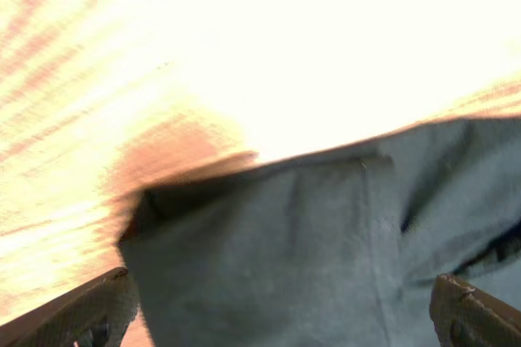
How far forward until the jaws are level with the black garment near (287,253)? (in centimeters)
8.9
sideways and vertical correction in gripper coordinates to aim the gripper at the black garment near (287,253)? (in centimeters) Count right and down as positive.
(0.3, 6.3)
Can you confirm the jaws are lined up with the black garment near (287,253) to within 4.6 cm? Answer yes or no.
no
